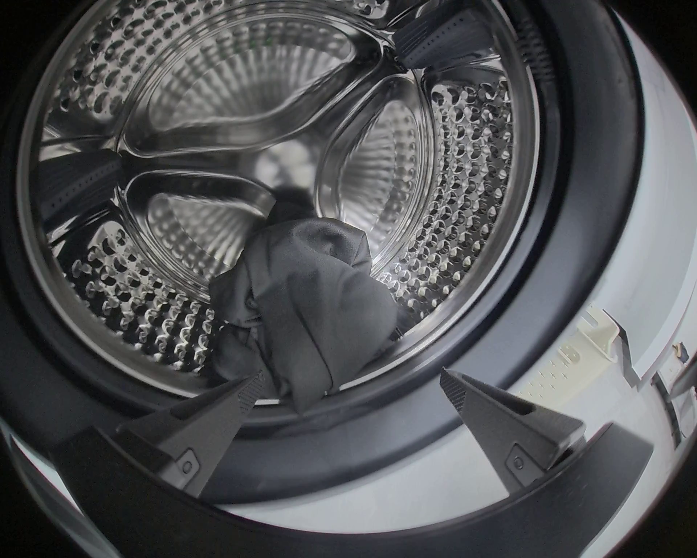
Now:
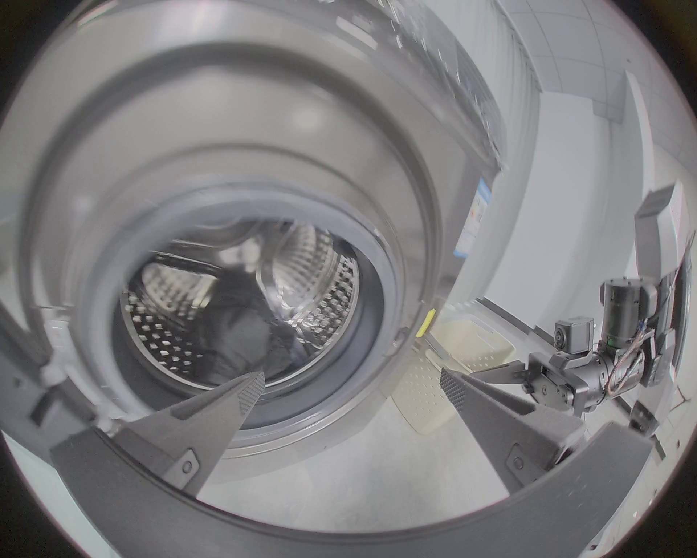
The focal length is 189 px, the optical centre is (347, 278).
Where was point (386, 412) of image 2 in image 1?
hidden
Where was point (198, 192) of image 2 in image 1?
moved
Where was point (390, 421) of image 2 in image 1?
hidden
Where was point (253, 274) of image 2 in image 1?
[307, 196]
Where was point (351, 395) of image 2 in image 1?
hidden
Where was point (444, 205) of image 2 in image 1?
out of view
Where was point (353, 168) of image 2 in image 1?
out of view
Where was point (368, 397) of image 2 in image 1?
hidden
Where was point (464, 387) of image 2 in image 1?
on the gripper
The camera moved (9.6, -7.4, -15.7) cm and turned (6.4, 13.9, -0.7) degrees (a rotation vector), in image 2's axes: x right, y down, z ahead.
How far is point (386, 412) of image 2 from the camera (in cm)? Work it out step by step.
Match in image 1: hidden, so can't triangulate
Estimated depth ~ 59.9 cm
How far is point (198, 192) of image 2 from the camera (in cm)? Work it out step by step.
Match in image 1: it moved, so can't triangulate
Estimated depth ~ 7.6 cm
